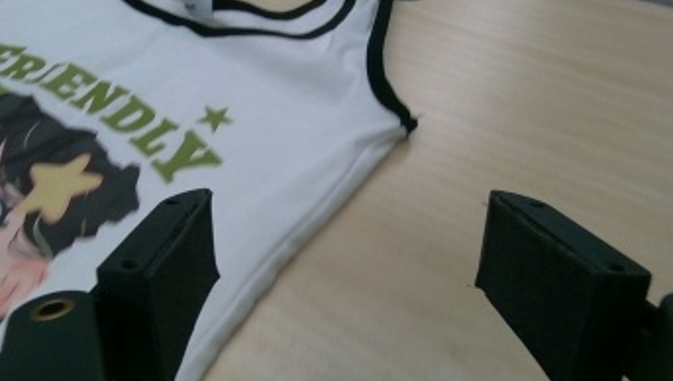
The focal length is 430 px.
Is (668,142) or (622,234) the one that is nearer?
(622,234)

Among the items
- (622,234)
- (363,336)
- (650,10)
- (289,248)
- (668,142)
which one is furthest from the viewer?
(650,10)

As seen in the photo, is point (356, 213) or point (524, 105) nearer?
point (356, 213)

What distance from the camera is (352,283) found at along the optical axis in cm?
18.3

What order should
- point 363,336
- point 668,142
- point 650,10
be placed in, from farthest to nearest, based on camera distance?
point 650,10 → point 668,142 → point 363,336

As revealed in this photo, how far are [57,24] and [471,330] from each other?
1.028ft

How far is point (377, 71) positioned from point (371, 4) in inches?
3.63

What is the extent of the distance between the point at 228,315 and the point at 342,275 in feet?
0.166

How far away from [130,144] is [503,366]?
20.1 cm

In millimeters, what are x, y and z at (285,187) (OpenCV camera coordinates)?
(-26, -2, 212)

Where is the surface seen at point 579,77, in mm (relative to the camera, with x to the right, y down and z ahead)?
(163, -76, 298)

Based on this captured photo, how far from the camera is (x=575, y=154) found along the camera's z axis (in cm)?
25.0

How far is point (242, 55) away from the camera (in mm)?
276

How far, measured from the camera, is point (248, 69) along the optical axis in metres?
0.268

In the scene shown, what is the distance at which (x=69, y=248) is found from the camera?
0.574 ft

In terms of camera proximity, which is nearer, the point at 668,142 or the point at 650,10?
the point at 668,142

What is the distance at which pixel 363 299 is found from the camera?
0.179m

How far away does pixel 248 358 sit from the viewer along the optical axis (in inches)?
6.25

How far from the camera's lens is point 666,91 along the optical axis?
296 millimetres

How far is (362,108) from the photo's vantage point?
0.255 m

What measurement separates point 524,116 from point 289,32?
0.543 ft

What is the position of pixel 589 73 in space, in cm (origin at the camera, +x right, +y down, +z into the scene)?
(17.3, -8.0, 30.2)

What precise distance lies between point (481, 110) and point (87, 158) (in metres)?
0.224
